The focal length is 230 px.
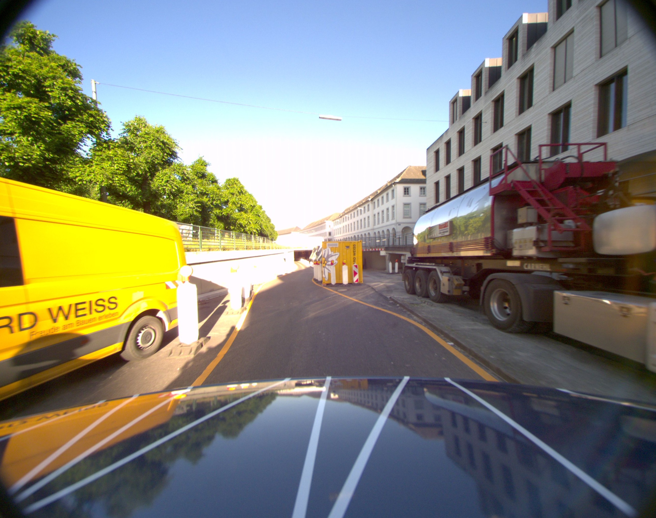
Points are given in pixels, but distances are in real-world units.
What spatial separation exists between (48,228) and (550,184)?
7.45 m

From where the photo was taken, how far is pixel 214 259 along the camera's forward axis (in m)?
12.0

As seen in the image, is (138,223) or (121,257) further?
(138,223)

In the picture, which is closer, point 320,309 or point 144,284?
point 144,284

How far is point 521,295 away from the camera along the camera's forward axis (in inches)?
151

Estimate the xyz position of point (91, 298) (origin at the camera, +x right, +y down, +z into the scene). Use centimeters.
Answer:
(-314, 49, 304)

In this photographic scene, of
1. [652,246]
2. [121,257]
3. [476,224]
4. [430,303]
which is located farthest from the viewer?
[430,303]

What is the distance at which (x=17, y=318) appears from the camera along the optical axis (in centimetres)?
233

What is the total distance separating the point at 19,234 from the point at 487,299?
6987 mm

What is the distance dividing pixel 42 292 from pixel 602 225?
7.56 m

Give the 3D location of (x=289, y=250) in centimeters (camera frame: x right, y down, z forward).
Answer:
(-686, -191, 4004)

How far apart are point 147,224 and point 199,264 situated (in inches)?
276

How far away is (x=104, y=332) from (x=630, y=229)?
23.1ft

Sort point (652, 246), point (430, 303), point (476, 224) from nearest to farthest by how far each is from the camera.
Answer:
point (652, 246) → point (476, 224) → point (430, 303)

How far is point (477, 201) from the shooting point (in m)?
5.45

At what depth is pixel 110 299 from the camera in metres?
3.27

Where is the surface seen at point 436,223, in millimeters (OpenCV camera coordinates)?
(3568, -1255, 7676)

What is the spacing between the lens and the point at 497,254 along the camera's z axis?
479 cm

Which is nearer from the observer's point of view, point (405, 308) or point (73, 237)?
point (73, 237)

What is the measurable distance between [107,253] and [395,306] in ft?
23.0

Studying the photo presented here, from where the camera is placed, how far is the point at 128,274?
3630mm

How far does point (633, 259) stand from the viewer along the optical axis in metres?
2.88

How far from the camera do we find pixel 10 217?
7.87 feet
